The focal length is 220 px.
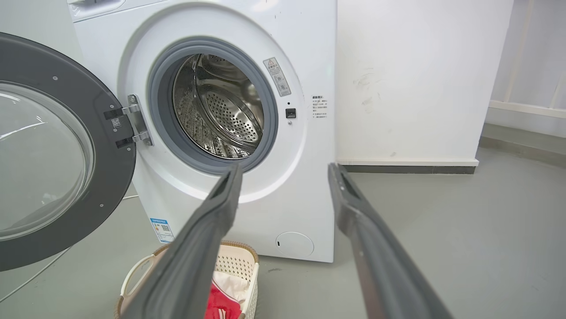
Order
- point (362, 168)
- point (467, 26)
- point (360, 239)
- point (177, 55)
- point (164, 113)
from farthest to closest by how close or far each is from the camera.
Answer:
1. point (362, 168)
2. point (467, 26)
3. point (164, 113)
4. point (177, 55)
5. point (360, 239)

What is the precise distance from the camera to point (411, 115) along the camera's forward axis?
3.122ft

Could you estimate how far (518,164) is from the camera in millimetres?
1029

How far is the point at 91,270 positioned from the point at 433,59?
1.490 meters

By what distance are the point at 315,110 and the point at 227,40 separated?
229 millimetres

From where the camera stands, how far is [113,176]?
1.758ft

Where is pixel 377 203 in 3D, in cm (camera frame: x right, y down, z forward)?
(40.1, 19.5, 90.3)

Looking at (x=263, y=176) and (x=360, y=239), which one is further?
(x=263, y=176)

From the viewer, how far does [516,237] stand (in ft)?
2.175

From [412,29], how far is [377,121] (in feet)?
1.232

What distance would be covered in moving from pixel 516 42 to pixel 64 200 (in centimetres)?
187.0

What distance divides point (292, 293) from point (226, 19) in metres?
0.689

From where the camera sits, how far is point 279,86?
1.519 feet

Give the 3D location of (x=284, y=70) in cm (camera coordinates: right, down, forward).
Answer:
(0.6, -17.6, 44.5)

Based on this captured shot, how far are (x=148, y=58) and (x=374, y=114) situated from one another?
2.875 ft

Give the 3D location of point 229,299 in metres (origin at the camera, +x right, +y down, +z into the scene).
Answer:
(-0.133, 0.362, 0.546)

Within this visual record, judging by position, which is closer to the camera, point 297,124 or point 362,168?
point 297,124

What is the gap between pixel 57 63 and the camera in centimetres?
41.5

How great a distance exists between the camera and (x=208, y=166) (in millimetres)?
601

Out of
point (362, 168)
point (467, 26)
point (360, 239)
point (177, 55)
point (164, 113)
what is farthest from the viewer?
point (362, 168)

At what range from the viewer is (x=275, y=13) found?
0.391 meters

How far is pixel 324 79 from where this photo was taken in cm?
42.0
